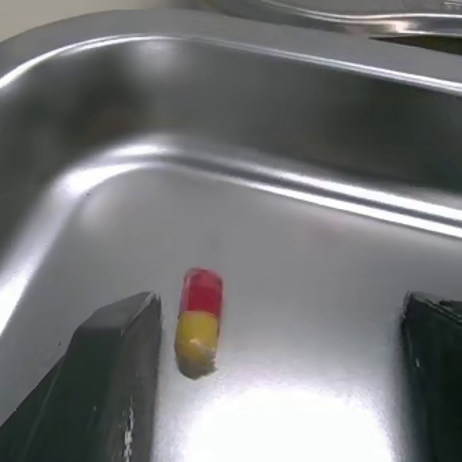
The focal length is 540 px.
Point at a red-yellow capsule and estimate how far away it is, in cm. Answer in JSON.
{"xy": [198, 326], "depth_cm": 9.8}
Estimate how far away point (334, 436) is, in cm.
9.2
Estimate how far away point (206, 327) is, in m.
0.10
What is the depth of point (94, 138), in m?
0.12
